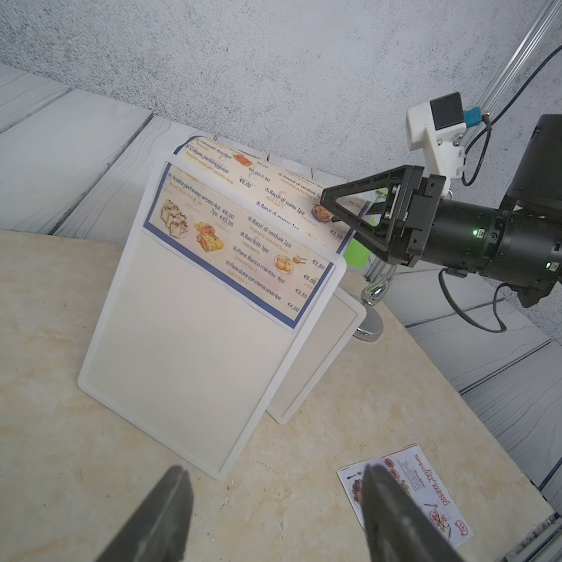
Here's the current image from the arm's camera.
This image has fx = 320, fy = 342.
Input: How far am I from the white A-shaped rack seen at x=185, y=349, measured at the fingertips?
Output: around 28.1 cm
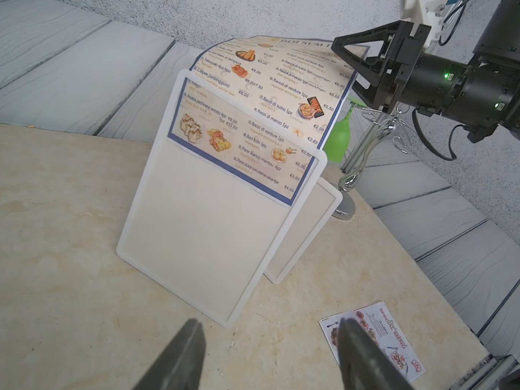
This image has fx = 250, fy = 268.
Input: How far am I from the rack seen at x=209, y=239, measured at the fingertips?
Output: around 28.1 cm
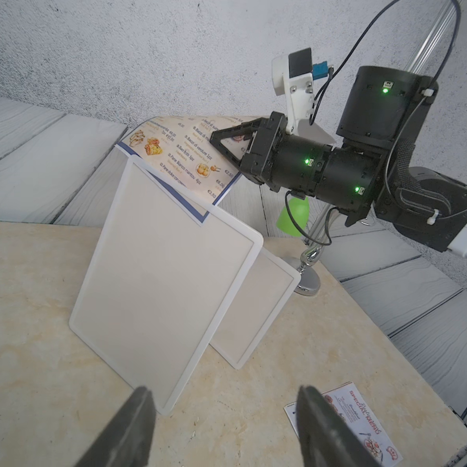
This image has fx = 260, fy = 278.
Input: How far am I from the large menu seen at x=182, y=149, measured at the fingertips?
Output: around 30.0 cm
